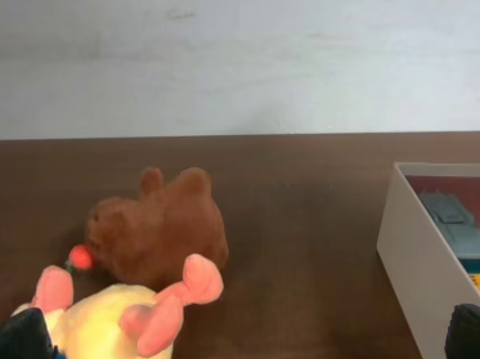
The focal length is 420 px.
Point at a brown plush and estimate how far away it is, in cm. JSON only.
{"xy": [151, 230], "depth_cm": 32.4}
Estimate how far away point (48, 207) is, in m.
0.450
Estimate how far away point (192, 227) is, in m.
0.326
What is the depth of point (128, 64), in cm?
56.4
